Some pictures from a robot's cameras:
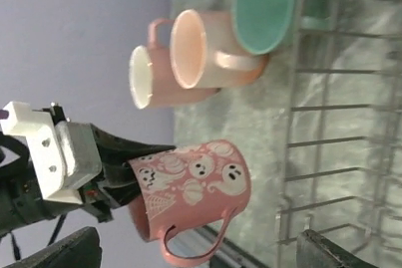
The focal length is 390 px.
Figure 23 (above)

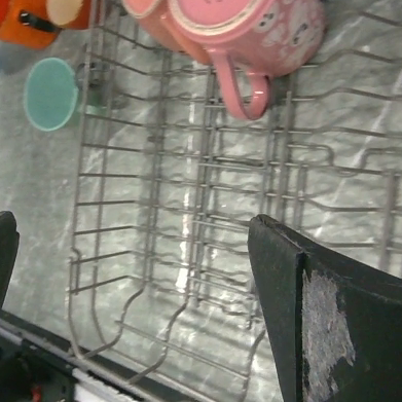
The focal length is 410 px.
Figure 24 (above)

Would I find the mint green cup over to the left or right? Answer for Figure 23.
Right.
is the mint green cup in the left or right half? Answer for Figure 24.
Left.
